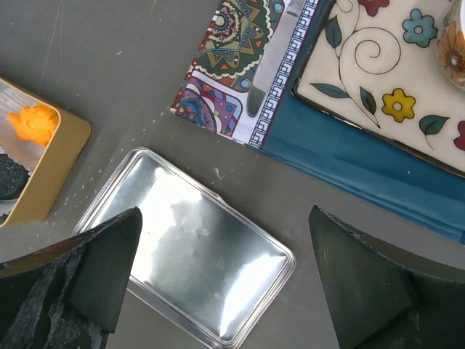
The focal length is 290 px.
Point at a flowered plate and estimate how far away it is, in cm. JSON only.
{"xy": [372, 73], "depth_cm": 27.4}
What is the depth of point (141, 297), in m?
0.279
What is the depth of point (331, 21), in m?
0.269
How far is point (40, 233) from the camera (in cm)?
28.5
